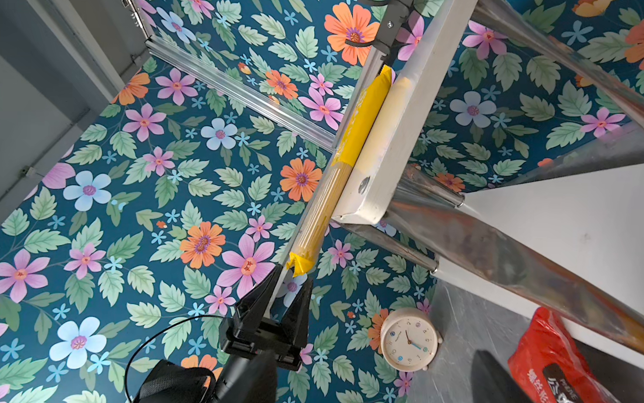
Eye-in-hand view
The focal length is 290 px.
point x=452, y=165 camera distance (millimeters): 702
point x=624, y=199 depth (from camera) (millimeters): 279
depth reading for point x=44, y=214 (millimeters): 748
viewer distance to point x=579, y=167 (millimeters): 441
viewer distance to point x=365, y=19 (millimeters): 493
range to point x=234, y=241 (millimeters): 781
